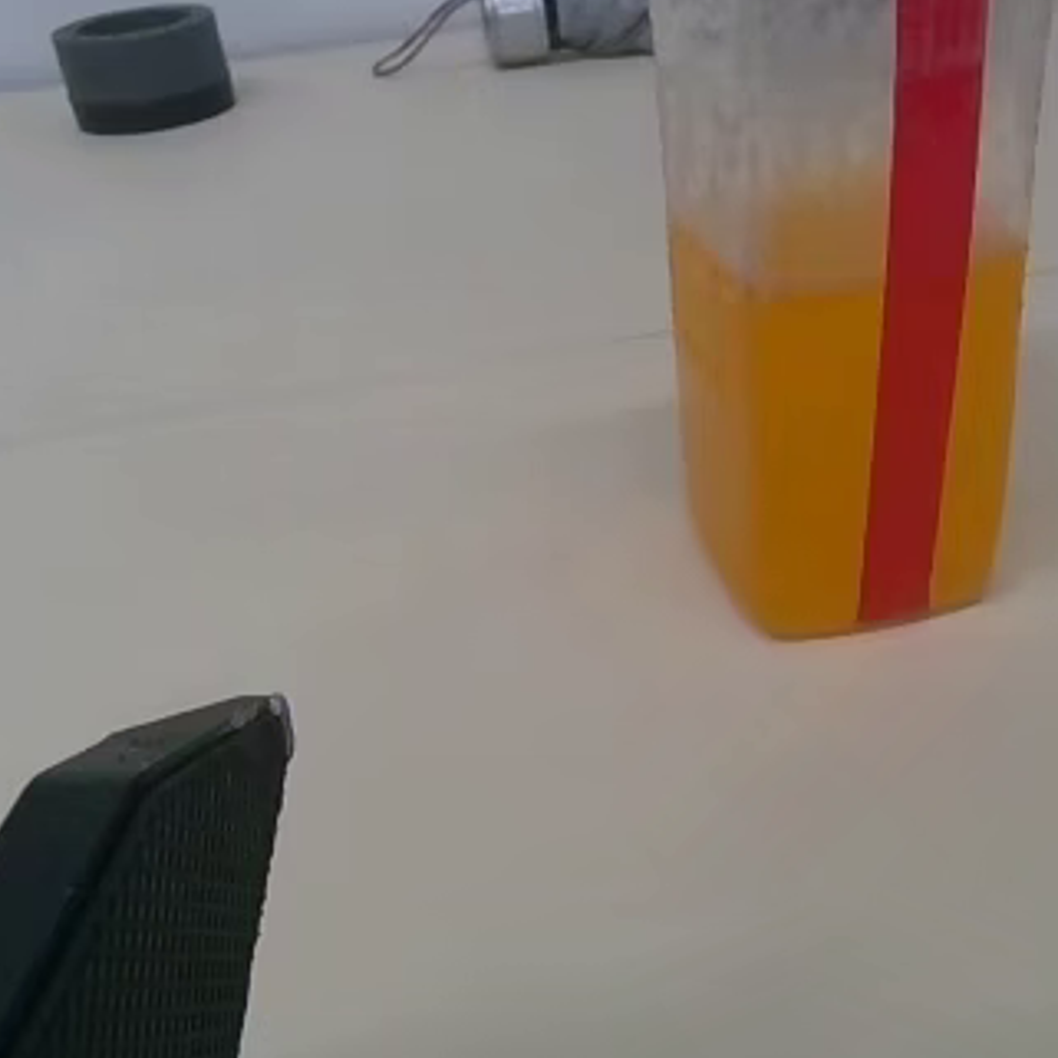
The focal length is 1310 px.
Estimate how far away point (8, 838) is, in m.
0.072
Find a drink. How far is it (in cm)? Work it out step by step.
Pixel: (838, 426)
Opposite edges: (667, 234), (1029, 234)
Size in the image = 1029 - 667 = 362 px
Real size ~ 5.6 cm
Distance from the camera = focal length * real size / size in the image = 1310 * 5.6 / 362 = 20.3 cm
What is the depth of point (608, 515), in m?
0.246
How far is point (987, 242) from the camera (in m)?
0.179
